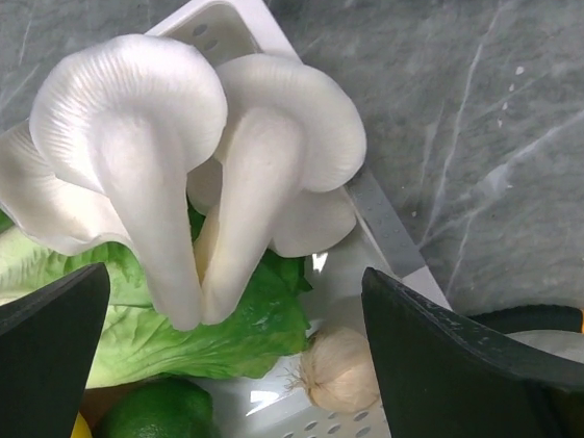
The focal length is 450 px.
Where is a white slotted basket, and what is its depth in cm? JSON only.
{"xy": [282, 435], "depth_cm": 25.0}
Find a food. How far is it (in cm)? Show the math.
Position in the image: (157, 435)
Edges: (98, 424), (214, 424)
Size in the image = 214 - 98 = 116 px
Physical size ≈ 6.0 cm
Depth = focal length * physical size / size in the image = 450 * 6.0 / 116 = 23.3 cm
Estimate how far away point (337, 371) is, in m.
0.214
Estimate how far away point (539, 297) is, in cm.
24.0
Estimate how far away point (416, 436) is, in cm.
9.9
